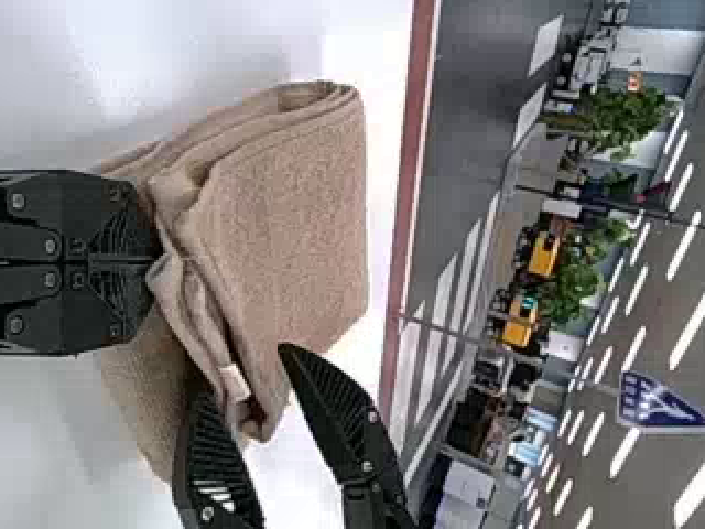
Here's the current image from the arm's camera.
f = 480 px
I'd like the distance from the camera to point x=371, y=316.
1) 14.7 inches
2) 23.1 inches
2
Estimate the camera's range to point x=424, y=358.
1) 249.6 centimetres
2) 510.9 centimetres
2
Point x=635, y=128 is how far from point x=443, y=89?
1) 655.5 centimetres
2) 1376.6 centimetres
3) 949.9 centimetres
1
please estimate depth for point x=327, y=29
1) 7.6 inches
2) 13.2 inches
2
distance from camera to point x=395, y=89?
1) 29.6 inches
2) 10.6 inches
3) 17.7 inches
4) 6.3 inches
3
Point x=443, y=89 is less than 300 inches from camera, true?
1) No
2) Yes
2
